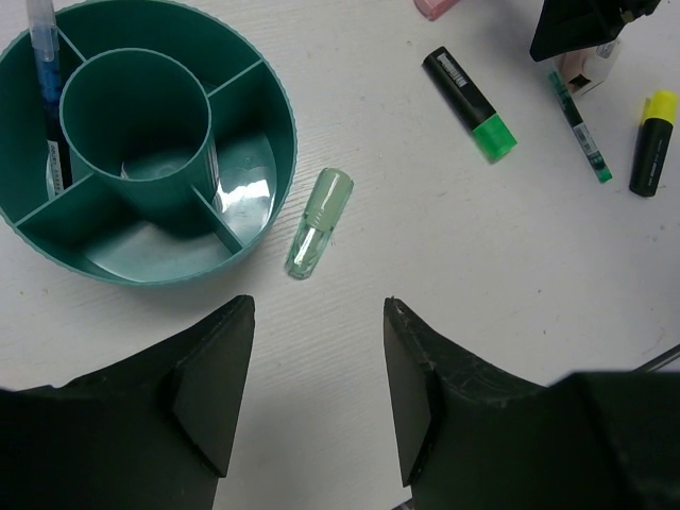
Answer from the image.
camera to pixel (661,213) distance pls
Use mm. 405 mm
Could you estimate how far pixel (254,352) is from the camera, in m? 0.30 m
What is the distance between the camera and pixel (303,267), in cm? 31 cm
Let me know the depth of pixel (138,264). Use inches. 11 in
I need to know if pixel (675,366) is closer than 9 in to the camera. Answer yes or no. No
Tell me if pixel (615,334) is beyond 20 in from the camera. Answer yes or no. No
